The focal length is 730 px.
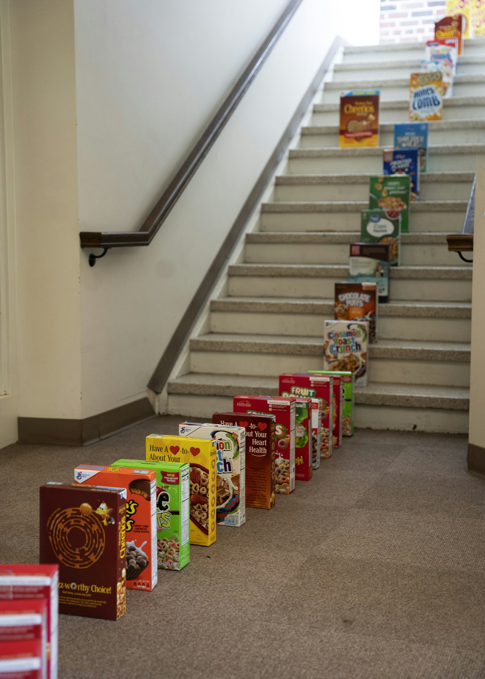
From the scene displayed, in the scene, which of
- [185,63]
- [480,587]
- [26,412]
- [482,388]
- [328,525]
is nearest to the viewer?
[480,587]

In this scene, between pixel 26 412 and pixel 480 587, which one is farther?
pixel 26 412

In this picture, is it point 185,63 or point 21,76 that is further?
point 185,63

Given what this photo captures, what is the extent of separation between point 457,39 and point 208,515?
5.37m

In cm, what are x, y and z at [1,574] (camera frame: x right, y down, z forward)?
(-44, 43, 132)

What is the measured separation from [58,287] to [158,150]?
3.46 feet

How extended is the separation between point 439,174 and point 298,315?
4.95 feet

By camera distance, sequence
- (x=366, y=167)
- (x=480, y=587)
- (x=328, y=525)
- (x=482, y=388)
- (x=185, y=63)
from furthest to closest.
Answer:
(x=366, y=167), (x=185, y=63), (x=482, y=388), (x=328, y=525), (x=480, y=587)

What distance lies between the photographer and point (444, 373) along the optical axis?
390cm

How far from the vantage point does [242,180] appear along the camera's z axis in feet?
16.2

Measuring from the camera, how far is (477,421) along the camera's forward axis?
2.94 meters

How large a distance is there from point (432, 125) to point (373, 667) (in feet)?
15.3

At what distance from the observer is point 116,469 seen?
1960 millimetres

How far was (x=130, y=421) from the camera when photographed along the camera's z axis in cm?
377

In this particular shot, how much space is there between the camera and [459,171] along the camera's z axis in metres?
5.04

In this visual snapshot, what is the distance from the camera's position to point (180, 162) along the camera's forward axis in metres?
4.12

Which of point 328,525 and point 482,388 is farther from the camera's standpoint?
point 482,388

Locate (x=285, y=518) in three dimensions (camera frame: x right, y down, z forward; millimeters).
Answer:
(147, 613, 2480)

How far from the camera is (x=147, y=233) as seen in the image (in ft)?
11.7

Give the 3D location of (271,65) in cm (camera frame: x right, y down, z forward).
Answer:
(21, -200, 530)

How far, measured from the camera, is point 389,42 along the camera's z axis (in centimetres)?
856

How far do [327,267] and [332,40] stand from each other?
3139 mm

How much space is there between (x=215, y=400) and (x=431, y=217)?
1952 mm
